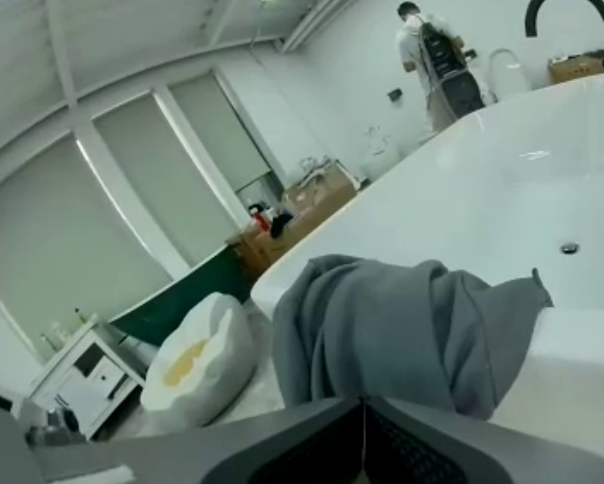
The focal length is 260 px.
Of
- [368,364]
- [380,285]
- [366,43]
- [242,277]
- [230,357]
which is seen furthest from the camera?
[366,43]

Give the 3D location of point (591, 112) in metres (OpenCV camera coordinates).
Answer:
(1.108, -0.590, 0.595)

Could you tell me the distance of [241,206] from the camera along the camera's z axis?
10.356 feet

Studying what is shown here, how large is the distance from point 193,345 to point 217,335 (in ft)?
1.017

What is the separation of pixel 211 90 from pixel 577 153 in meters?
3.833

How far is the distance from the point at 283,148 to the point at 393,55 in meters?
1.892

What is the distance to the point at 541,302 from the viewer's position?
0.107 meters

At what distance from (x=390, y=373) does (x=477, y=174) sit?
43.13 inches

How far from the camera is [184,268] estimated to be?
2.765m

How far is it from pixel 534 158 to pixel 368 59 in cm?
315.1

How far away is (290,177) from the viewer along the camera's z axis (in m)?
2.250

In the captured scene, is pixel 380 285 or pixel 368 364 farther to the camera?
pixel 380 285

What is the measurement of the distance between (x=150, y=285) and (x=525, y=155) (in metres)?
3.206

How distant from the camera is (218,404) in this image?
113.7 centimetres

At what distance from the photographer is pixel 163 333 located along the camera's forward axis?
2065mm

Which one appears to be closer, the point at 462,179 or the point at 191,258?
the point at 462,179

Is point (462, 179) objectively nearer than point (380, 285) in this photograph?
No

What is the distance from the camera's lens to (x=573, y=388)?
0.073 metres

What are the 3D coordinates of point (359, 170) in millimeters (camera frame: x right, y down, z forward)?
(857, -1121, 3937)

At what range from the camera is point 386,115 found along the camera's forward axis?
3.457 metres

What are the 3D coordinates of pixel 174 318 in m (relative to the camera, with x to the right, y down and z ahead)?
(-1.072, 0.597, 2.076)

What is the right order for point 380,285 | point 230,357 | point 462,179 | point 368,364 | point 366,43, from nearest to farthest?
1. point 368,364
2. point 380,285
3. point 462,179
4. point 230,357
5. point 366,43

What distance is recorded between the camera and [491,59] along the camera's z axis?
2041mm
